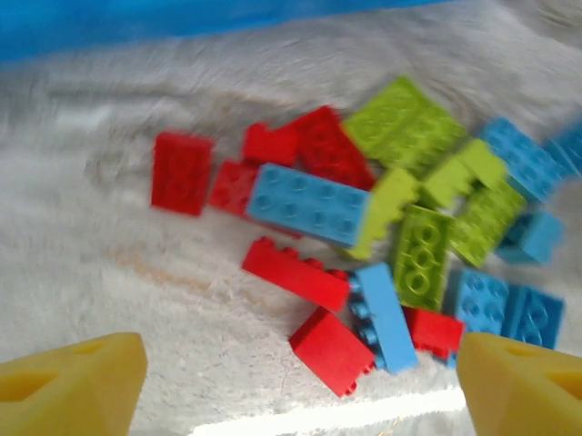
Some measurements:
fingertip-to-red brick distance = 121 millimeters.
